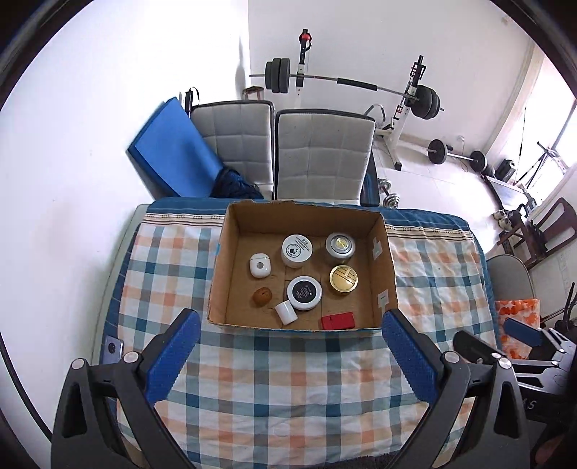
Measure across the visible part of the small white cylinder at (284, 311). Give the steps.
Real size ≈ 4.4 cm
Endpoints: (280, 303), (291, 322)
Size in the image = sqrt((291 - 280)^2 + (322 - 303)^2) = 22 px
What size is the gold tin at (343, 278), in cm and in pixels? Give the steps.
Real size ≈ 6.1 cm
Endpoints: (343, 265), (343, 293)
Size in the image = 293 - 265 = 28 px
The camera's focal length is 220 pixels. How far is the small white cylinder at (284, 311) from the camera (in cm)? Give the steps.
Depth = focal length * real size / size in the image = 220 * 4.4 / 22 = 44.0 cm
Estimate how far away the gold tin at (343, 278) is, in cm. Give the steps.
Depth = focal length * real size / size in the image = 220 * 6.1 / 28 = 47.9 cm
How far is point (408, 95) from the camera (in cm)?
137.6
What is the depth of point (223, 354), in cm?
40.1
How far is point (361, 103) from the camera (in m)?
1.768
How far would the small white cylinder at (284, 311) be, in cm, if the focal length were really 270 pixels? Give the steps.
Depth = focal length * real size / size in the image = 270 * 4.4 / 22 = 54.0 cm
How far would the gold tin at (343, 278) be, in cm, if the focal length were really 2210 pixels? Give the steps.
Depth = focal length * real size / size in the image = 2210 * 6.1 / 28 = 481.5 cm
